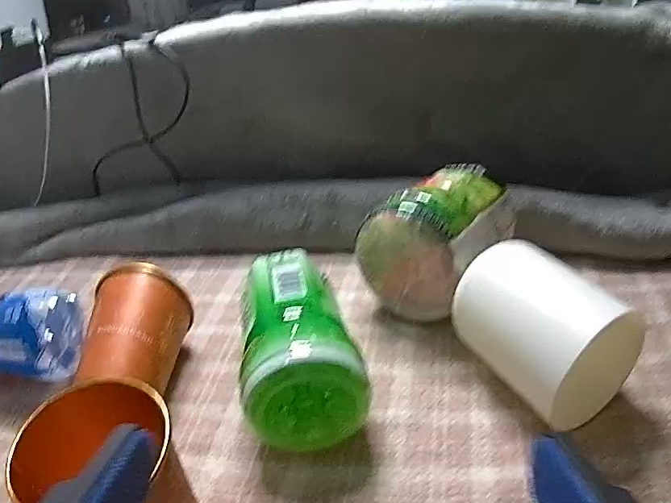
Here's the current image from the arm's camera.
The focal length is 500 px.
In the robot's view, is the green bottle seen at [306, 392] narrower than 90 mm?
Yes
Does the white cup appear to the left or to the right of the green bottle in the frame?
Right
